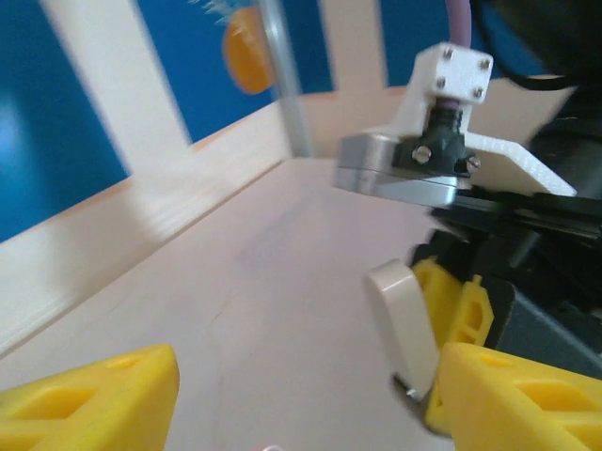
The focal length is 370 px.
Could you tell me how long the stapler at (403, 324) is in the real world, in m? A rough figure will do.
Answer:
0.06
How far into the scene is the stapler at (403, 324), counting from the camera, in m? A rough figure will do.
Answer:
0.15
